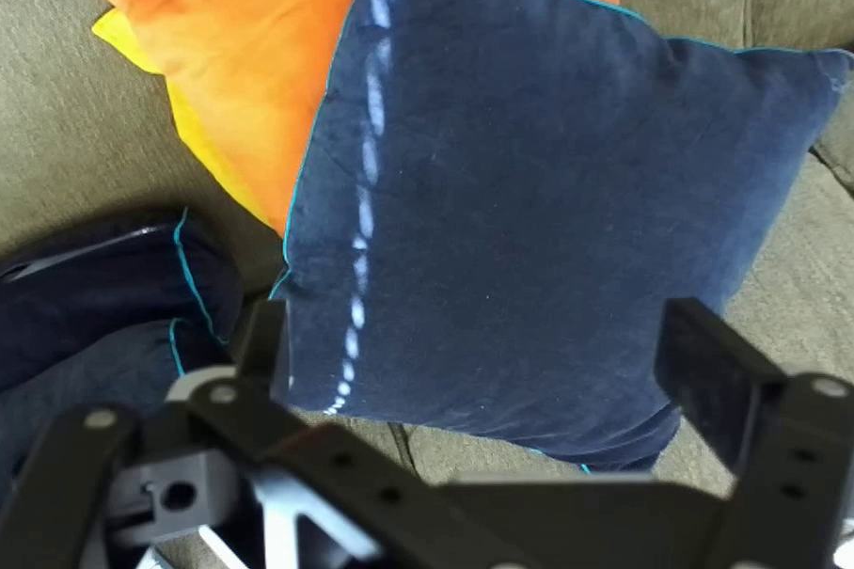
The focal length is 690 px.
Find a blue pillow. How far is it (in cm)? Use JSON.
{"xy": [554, 151], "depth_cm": 46.6}
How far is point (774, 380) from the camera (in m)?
0.124
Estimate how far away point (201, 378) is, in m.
0.120
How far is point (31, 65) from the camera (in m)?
0.666
